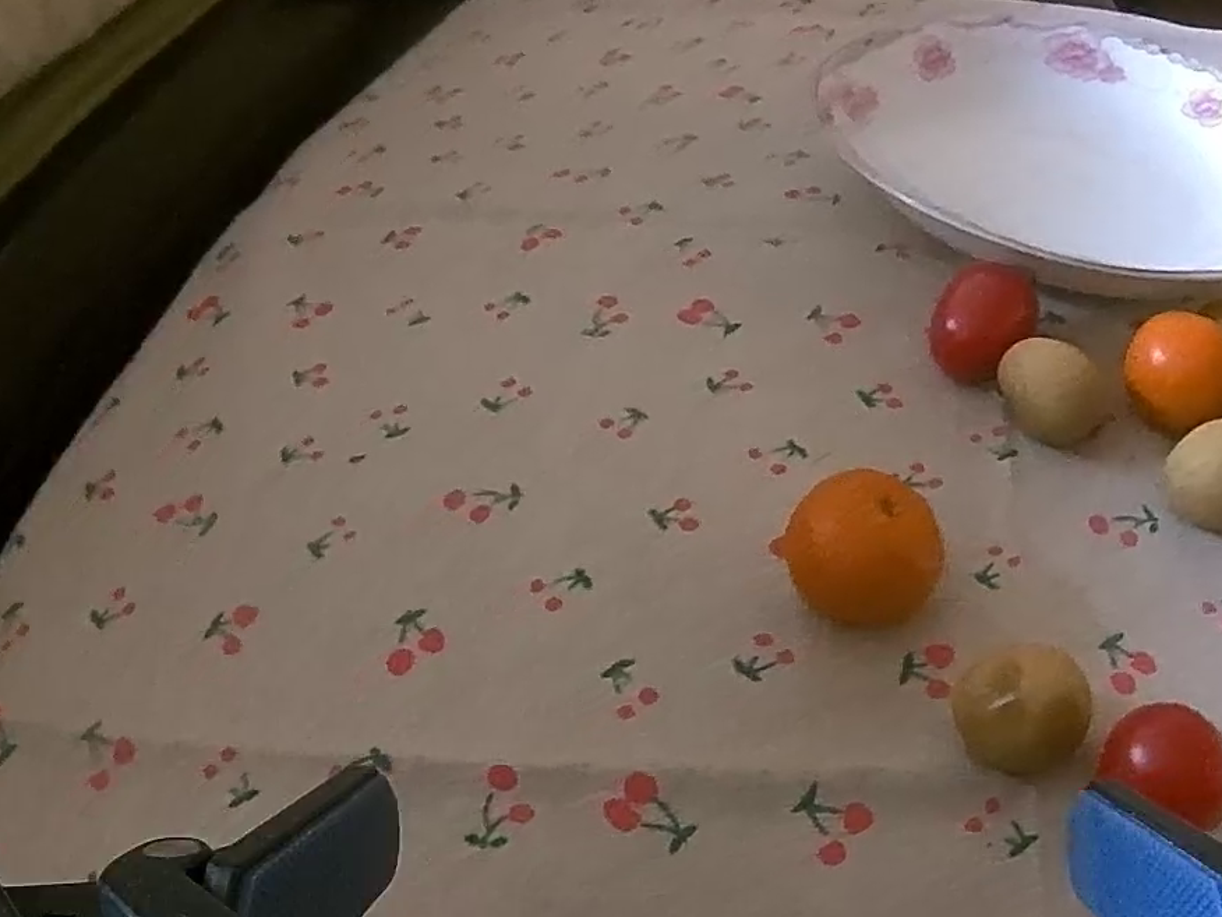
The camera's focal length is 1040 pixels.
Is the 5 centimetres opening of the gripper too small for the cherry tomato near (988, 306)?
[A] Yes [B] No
B
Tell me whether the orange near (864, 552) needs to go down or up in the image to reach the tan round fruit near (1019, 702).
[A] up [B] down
B
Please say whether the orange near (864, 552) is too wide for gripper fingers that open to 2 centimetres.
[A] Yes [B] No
A
